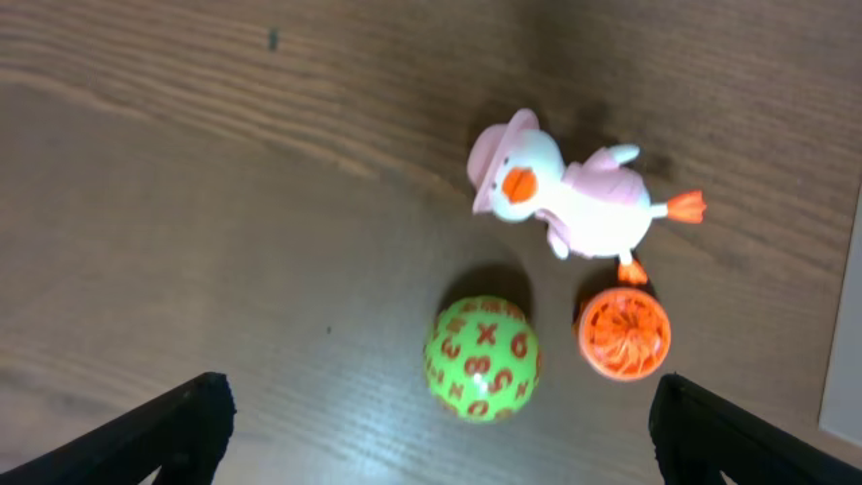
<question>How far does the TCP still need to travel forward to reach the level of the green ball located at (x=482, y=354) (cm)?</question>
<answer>9.7 cm</answer>
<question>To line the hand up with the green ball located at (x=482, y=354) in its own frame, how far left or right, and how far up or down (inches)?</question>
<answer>right: 1.0 in, then down: 2.8 in</answer>
